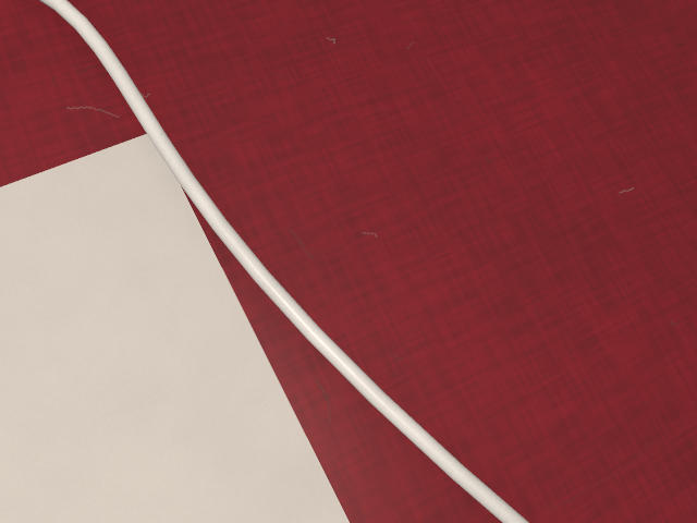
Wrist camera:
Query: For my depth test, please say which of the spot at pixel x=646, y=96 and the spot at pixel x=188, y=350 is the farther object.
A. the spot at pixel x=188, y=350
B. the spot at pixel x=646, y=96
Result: B.
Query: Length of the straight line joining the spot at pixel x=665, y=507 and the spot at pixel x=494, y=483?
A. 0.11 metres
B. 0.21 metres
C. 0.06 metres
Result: C.
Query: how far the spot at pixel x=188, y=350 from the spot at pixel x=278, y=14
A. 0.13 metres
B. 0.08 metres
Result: A.
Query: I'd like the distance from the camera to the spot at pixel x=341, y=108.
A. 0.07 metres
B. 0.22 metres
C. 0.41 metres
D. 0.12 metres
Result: B.
